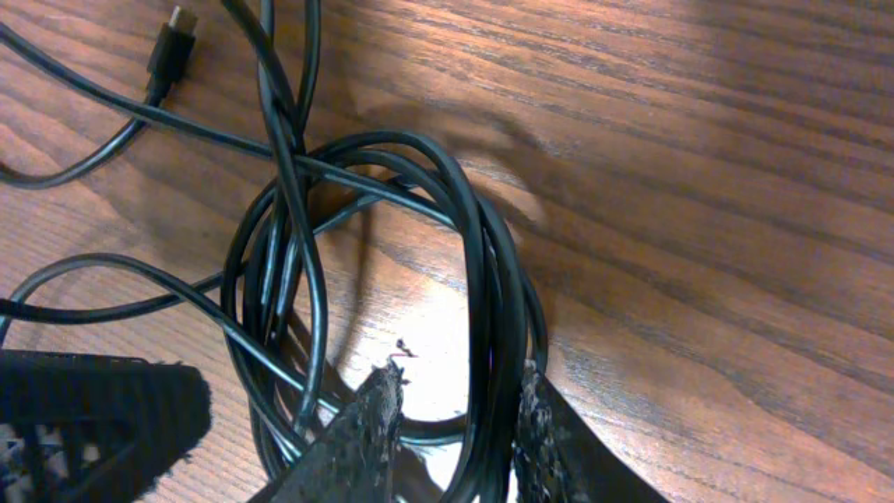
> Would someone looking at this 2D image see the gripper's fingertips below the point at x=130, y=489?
no
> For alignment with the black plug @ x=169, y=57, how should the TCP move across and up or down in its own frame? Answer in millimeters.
98 to the left, then 67 up
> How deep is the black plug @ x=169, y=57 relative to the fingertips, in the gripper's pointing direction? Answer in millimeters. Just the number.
101
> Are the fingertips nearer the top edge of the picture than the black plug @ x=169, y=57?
no
